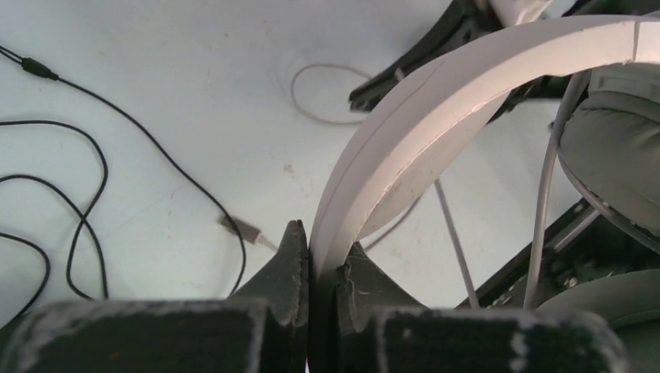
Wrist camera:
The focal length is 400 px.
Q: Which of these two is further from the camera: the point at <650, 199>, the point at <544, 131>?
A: The point at <544, 131>
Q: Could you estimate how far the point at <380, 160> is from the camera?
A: 0.094 m
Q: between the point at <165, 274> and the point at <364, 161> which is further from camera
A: The point at <165, 274>
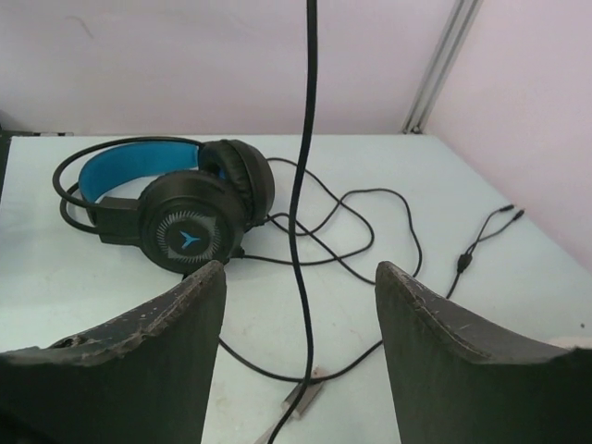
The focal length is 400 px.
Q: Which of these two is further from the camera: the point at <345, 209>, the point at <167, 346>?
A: The point at <345, 209>
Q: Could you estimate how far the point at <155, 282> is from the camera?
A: 0.380 m
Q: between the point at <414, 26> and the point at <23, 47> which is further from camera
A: The point at <414, 26>
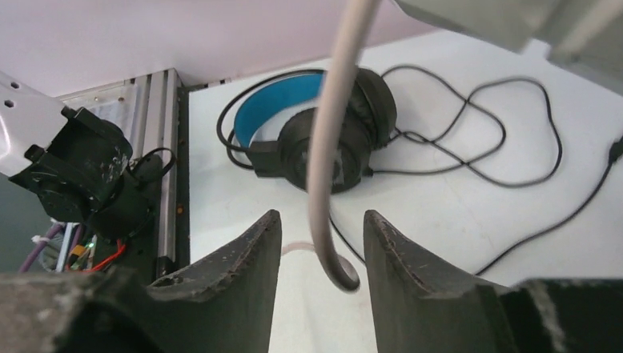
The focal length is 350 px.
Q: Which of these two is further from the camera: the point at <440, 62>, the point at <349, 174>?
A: The point at <440, 62>
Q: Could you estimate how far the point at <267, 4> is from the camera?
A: 0.557 m
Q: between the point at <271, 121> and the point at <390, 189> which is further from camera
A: The point at <271, 121>
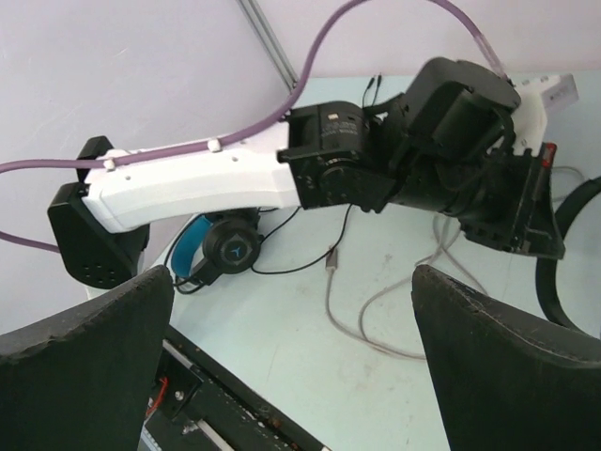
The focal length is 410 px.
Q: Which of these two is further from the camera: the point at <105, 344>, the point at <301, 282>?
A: The point at <301, 282>
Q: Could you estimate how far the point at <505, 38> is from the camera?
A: 0.704 m
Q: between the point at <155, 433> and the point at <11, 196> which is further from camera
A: The point at <11, 196>
